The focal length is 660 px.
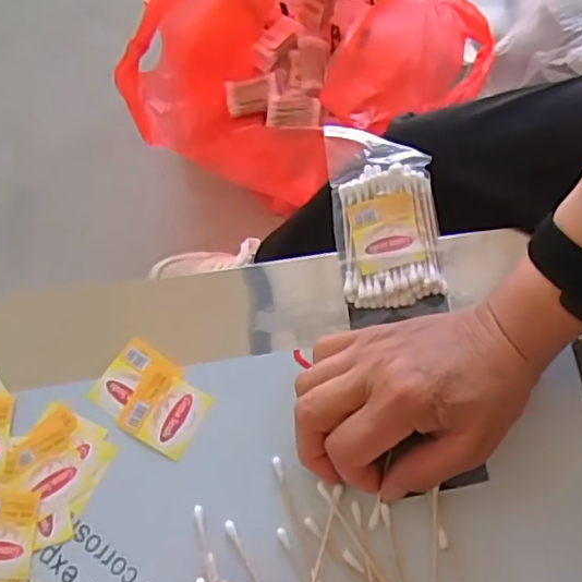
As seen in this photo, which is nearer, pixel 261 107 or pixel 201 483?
pixel 201 483

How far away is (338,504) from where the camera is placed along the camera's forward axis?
0.356 m

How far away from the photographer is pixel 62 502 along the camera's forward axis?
1.215ft

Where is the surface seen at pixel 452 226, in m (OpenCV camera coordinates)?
(0.102, -0.041, 0.406)

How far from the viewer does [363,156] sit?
400 mm

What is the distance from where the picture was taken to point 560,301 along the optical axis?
313 millimetres

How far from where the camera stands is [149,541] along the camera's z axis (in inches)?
14.26

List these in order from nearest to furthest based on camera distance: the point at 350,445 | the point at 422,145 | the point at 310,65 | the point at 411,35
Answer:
the point at 350,445, the point at 422,145, the point at 411,35, the point at 310,65

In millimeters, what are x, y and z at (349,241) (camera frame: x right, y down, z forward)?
(35, -30, 393)

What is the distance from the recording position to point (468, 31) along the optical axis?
0.743 metres

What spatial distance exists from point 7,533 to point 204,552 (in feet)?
0.350

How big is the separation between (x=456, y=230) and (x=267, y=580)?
0.227 meters

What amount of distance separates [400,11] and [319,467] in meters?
0.617

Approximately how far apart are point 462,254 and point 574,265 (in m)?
0.095

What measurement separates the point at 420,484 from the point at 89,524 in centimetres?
17.8

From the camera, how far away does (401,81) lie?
2.593ft

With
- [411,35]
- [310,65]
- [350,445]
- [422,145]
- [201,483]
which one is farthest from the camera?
[310,65]

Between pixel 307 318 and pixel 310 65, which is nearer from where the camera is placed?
pixel 307 318

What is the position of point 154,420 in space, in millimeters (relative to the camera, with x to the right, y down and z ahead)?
(-76, 72, 380)

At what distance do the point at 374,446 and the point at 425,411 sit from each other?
0.031 meters

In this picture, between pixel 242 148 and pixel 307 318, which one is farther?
pixel 242 148

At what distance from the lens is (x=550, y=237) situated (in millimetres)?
322

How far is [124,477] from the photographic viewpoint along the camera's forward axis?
14.71 inches
